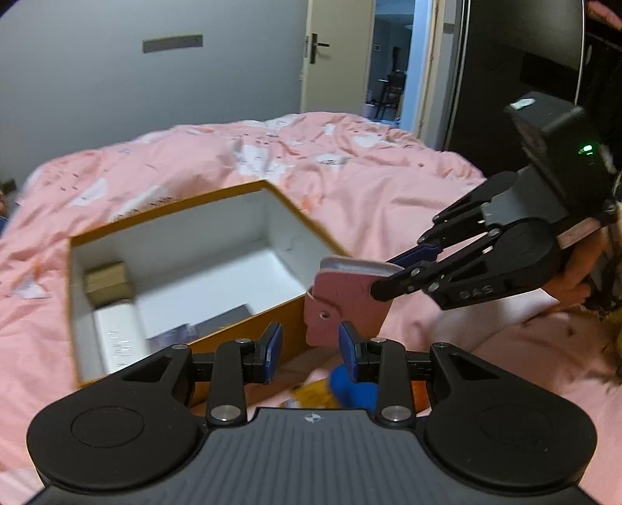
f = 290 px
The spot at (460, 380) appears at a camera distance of sixty-seven millimetres.
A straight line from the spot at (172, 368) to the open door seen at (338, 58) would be two thousand four hundred sixty-eight millimetres long.
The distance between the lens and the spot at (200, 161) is five hundred fifty-two millimetres.
